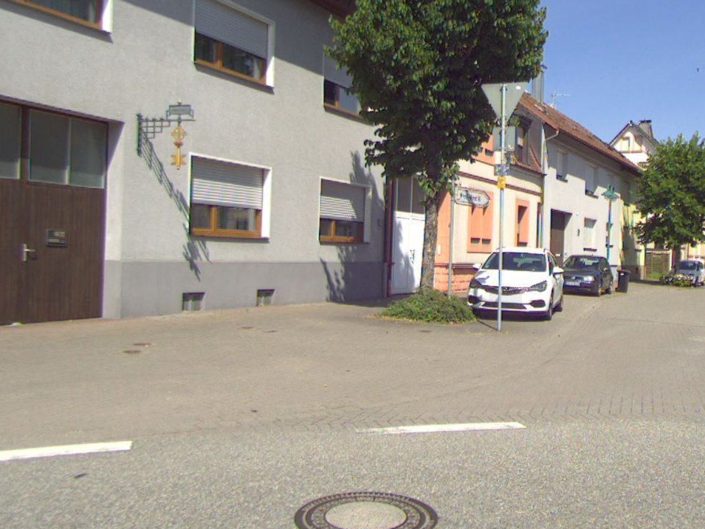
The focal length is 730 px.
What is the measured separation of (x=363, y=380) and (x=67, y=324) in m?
5.76

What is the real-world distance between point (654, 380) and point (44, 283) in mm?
9202

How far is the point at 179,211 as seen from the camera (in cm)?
1372

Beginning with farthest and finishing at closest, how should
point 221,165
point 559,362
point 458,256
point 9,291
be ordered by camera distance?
point 458,256, point 221,165, point 9,291, point 559,362

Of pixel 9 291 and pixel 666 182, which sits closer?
pixel 9 291

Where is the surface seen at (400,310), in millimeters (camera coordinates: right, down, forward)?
(958, 862, 14050)

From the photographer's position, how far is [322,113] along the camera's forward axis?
56.8 ft

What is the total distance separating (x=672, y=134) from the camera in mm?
41624

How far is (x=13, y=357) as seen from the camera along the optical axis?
8.85 meters

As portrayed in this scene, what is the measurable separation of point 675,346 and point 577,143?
85.9 feet

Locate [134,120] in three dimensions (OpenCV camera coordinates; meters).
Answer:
(-3.60, -2.33, 12.74)

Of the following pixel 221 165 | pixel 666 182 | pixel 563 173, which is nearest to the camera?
pixel 221 165

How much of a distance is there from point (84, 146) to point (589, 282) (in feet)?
58.7

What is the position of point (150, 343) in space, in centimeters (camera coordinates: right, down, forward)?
(-262, 100, 1003)

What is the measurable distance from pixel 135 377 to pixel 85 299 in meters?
5.45

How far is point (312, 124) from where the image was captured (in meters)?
17.0

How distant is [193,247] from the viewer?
46.2 ft

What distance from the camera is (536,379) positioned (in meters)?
8.07

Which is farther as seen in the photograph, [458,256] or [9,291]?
[458,256]

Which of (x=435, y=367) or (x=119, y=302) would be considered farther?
(x=119, y=302)

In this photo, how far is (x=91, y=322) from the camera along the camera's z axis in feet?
39.5

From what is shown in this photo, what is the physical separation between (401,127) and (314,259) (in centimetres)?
407

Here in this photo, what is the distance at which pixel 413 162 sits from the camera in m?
14.9
